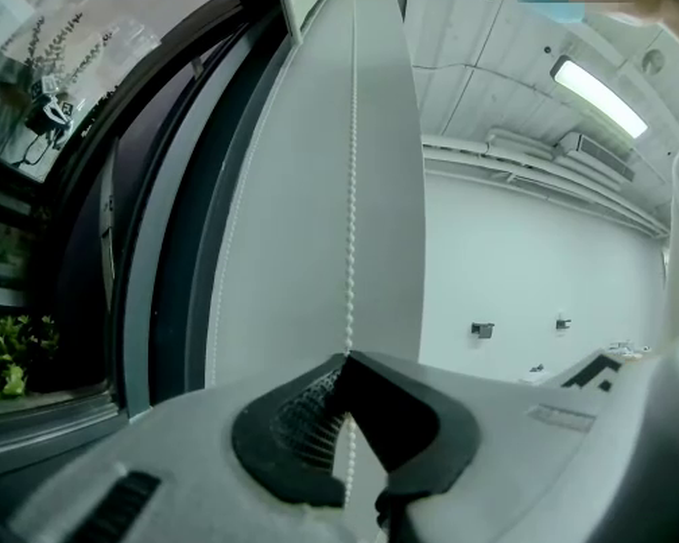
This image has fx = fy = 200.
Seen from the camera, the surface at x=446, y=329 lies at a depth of 163.1 centimeters.
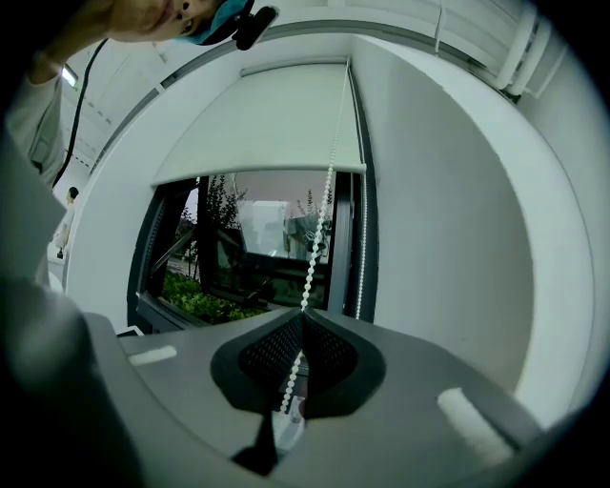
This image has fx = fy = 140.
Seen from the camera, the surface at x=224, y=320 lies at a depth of 65.0 centimeters.
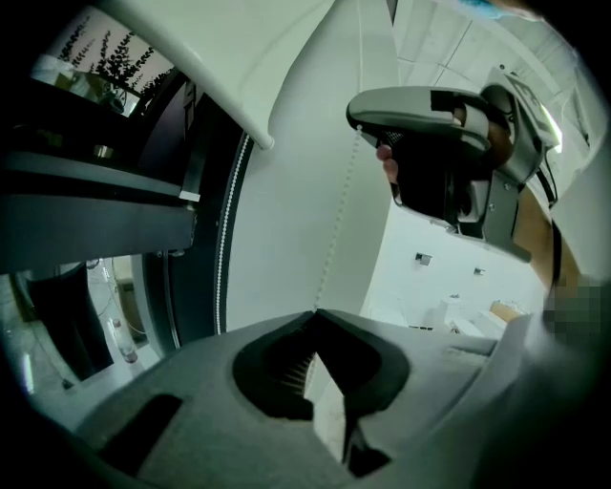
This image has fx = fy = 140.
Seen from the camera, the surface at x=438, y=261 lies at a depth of 146.0 centimeters.
